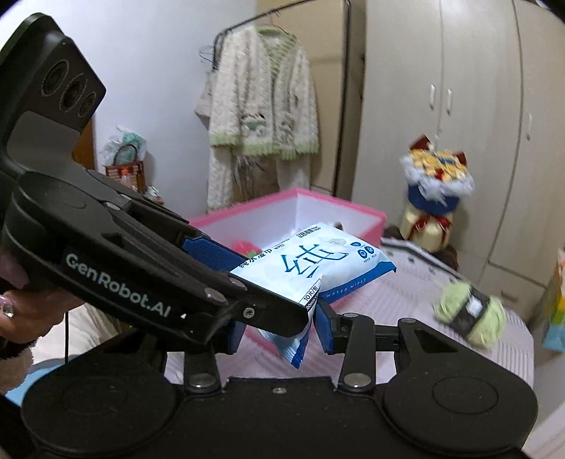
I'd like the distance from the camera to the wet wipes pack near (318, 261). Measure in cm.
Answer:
The depth is 16.2 cm.
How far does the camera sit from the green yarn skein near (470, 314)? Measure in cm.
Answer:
Its depth is about 29.9 cm.
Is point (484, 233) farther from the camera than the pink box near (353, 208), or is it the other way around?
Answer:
Point (484, 233) lies farther out.
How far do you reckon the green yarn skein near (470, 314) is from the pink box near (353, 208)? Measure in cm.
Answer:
About 28.1 cm apart.
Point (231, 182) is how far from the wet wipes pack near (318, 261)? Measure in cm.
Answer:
Somewhere around 111.4 cm.
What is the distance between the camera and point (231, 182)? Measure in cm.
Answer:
120.5 cm or so.
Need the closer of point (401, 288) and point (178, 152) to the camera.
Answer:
It looks like point (401, 288) is nearer.
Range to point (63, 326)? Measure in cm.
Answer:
The depth is 53.4 cm.
